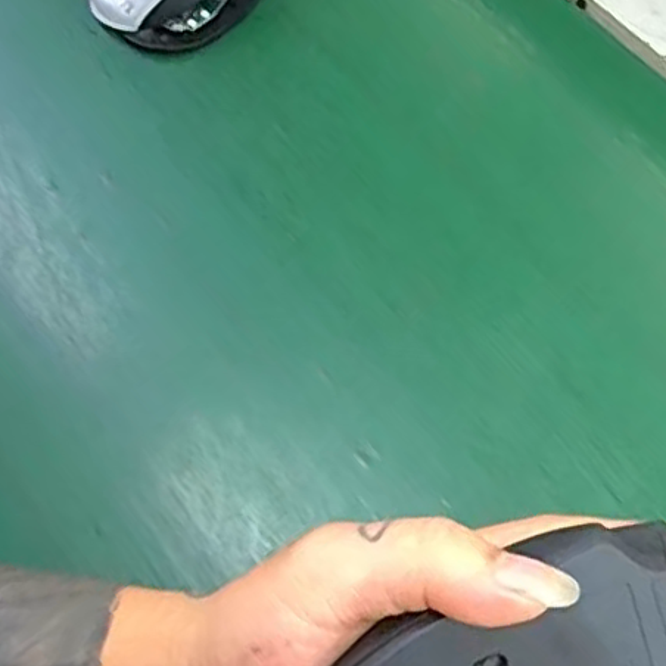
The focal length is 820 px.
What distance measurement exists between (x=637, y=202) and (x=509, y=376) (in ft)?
0.35

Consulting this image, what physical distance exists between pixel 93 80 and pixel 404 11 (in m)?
0.16

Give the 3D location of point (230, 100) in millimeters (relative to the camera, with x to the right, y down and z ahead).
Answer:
(-49, -113, 400)

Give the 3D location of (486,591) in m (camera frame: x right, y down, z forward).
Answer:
(0.034, 0.057, 0.182)

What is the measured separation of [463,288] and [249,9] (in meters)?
0.19

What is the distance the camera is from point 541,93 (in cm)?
39.3

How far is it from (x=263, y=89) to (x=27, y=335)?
0.16 m

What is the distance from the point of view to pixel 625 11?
0.42 m

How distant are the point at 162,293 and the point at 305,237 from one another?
6.7cm

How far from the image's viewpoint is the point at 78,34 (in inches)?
16.32

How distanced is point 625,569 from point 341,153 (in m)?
0.24

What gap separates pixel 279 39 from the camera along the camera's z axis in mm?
408

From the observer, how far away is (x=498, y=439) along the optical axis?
1.089 feet

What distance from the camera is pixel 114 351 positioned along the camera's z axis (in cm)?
34.8

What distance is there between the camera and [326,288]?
14.22 inches

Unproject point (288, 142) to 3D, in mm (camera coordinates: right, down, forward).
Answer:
(-21, -90, 387)

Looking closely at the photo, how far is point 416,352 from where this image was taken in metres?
0.35

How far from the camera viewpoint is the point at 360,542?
0.20m
